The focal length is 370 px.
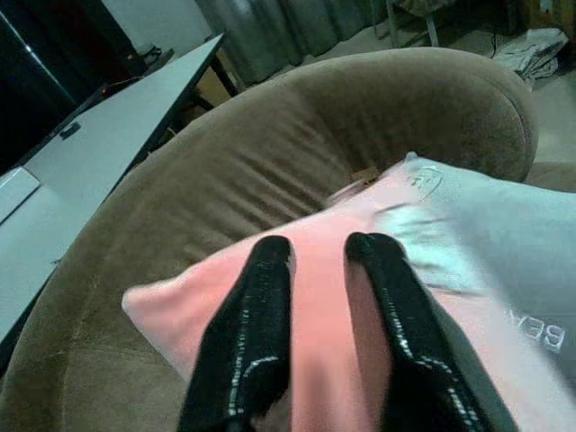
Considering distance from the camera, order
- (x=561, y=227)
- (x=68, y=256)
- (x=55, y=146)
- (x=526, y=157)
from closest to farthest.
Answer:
(x=561, y=227), (x=68, y=256), (x=526, y=157), (x=55, y=146)

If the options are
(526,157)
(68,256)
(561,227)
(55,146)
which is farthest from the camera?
(55,146)

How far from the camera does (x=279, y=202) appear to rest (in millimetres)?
555

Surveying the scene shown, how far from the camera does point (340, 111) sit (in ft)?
1.952

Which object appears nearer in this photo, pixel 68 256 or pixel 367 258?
pixel 367 258

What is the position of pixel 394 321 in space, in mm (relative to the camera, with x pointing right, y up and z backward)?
(18, -19, -65)

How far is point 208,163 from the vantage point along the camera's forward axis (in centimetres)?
54.1

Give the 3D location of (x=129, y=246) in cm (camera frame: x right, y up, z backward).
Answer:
(-20.6, -4.0, -47.4)

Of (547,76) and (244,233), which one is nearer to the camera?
(244,233)

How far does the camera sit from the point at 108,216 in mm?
495

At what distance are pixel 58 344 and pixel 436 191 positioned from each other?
0.474m

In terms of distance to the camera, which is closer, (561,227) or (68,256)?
(561,227)

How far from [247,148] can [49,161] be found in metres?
0.764

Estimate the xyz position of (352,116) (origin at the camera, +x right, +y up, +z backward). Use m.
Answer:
(0.100, 0.158, -0.596)

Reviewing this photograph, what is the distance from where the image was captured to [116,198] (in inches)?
20.19

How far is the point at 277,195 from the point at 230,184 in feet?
0.234

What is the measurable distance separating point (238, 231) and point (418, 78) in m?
0.357

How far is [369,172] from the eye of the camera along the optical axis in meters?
0.623

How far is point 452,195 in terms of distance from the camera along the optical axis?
1.491ft

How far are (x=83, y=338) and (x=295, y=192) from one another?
333mm

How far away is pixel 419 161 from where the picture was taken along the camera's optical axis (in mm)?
549

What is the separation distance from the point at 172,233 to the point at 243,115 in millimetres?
216

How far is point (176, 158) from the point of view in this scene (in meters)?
0.542
